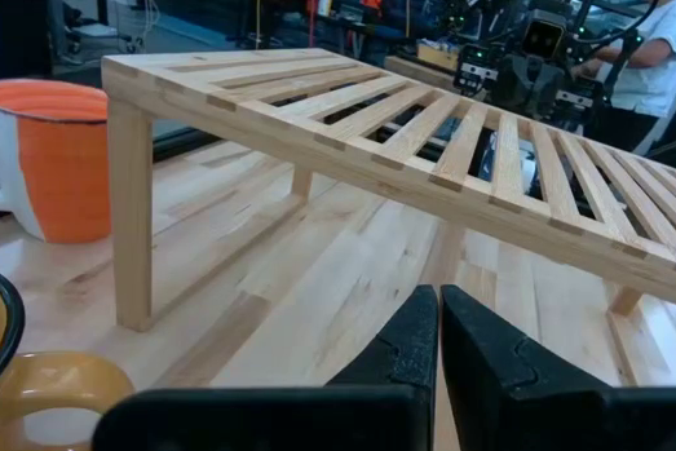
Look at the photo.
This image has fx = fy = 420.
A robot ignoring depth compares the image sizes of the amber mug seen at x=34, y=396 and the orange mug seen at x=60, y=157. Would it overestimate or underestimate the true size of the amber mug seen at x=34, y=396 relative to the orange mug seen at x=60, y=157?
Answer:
Overestimate.
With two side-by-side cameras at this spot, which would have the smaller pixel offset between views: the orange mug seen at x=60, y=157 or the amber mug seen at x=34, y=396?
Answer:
The orange mug.
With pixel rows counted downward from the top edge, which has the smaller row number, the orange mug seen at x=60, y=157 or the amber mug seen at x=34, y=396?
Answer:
The orange mug.
